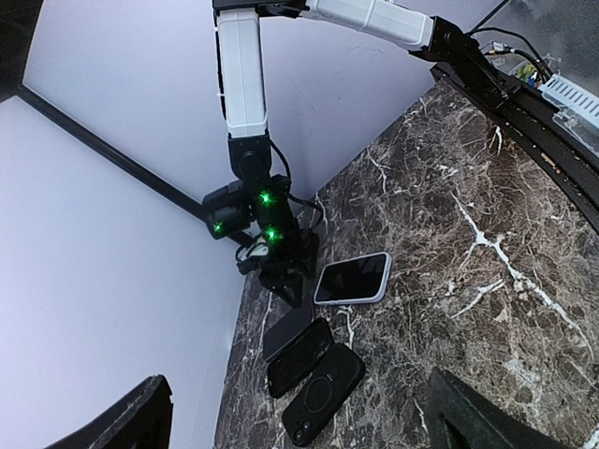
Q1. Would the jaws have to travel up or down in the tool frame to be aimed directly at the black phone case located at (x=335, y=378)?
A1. down

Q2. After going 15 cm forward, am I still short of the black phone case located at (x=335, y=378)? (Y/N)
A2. Y

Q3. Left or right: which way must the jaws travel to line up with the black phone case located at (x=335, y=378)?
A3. right

